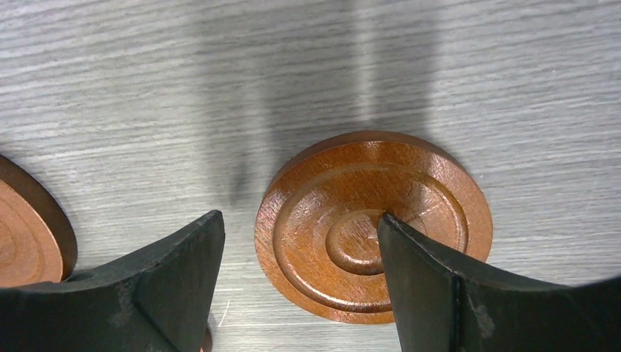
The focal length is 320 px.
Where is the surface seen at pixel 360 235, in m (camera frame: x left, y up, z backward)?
(-0.025, -0.025, -0.147)

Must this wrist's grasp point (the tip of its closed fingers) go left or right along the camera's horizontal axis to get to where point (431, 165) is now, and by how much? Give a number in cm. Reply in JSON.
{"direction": "right", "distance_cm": 5.4}

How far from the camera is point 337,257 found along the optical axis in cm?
15.2

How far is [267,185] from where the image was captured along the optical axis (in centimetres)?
14.9

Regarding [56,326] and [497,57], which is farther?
[497,57]

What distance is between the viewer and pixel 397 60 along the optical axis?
0.388 ft

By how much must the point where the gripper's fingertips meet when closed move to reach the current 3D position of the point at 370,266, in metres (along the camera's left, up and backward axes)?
(-0.034, -0.024, -0.005)

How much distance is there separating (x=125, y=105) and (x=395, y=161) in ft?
0.383

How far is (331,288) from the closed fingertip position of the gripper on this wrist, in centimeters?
4.1

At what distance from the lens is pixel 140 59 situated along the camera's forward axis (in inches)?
4.92

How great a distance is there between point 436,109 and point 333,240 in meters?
0.072

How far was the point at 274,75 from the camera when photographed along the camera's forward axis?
0.124 m

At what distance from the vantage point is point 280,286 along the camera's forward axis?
0.534 ft

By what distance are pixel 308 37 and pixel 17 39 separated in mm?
116

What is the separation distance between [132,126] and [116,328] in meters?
0.100

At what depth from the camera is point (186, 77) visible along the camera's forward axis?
5.00 inches

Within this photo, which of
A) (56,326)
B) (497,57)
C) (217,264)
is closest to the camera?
(56,326)

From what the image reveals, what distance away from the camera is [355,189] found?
0.447 ft

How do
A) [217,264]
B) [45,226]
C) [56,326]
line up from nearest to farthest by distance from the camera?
[56,326] < [217,264] < [45,226]

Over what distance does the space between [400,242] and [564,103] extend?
0.085 meters

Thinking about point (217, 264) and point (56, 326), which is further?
point (217, 264)

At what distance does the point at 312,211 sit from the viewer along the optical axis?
142 mm

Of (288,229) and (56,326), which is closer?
(56,326)

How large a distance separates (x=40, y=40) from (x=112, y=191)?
70 mm

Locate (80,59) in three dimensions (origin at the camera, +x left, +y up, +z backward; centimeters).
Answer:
(9.1, 4.9, -12.7)

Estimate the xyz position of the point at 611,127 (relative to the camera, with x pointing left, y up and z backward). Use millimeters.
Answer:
(-121, 21, -124)

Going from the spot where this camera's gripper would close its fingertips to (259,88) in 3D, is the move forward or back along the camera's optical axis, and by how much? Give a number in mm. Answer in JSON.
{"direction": "back", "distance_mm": 22}
